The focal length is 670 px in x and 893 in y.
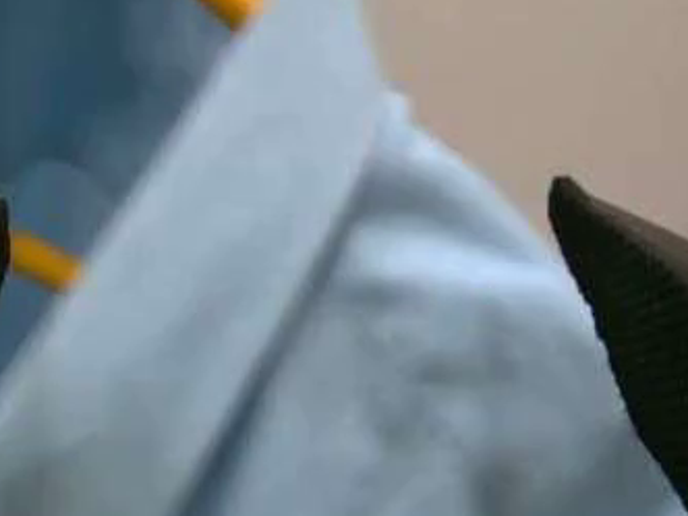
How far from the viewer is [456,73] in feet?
2.222

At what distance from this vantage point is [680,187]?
674 mm

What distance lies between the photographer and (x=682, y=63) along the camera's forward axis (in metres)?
0.655

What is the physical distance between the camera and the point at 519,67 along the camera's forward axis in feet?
2.199

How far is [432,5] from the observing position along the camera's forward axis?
668 mm

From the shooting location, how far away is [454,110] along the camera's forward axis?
683mm

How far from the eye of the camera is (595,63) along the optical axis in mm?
663

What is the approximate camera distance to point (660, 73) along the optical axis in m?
0.659
